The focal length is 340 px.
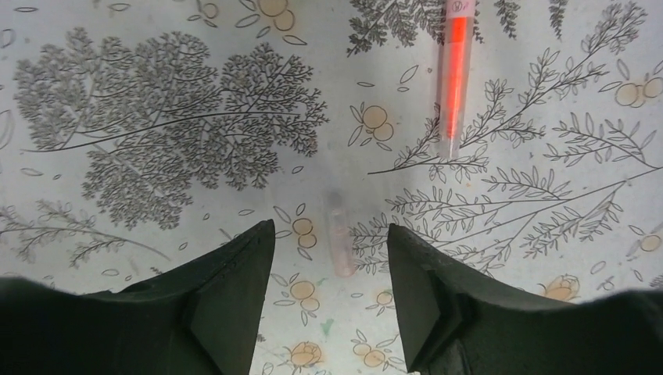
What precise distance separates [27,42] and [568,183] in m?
0.239

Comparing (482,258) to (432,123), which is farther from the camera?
(482,258)

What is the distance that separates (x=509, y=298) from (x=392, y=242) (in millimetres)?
70

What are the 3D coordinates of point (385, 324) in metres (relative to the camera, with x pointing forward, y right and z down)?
(0.182, 0.028, 0.072)

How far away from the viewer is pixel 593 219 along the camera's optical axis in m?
0.159

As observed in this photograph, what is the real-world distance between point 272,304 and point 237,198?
6.1 centimetres

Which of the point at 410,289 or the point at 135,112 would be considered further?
the point at 135,112

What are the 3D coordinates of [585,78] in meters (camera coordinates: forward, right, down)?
(0.137, 0.104, -0.046)

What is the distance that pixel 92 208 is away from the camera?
160mm

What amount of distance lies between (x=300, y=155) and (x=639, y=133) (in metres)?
0.148

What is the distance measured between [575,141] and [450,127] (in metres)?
0.059

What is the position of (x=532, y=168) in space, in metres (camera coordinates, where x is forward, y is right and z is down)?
(0.150, 0.089, -0.010)

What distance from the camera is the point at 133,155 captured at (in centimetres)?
15.1

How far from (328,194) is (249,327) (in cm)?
6.7

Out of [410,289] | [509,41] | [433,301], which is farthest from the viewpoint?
[509,41]

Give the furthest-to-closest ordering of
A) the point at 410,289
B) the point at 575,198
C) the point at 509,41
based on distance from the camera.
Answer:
1. the point at 575,198
2. the point at 509,41
3. the point at 410,289

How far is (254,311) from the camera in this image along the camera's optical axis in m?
0.122

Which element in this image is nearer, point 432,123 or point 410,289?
point 410,289

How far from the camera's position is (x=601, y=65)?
13.5 cm

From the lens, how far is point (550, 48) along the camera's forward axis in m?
0.133

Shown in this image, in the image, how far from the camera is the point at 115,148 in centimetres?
15.0

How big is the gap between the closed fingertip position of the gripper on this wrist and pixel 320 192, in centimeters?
1.9

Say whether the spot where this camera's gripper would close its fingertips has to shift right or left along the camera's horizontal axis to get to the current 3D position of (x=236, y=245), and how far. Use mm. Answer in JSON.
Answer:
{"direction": "left", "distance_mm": 30}

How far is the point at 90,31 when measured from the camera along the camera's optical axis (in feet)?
0.437

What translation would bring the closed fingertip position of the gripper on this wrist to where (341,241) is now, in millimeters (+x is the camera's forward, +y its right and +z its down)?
(15, 6, 6)

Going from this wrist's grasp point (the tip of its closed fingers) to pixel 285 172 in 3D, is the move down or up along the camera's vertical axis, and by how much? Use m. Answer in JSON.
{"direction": "up", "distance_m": 0.027}

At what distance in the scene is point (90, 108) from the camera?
144 millimetres
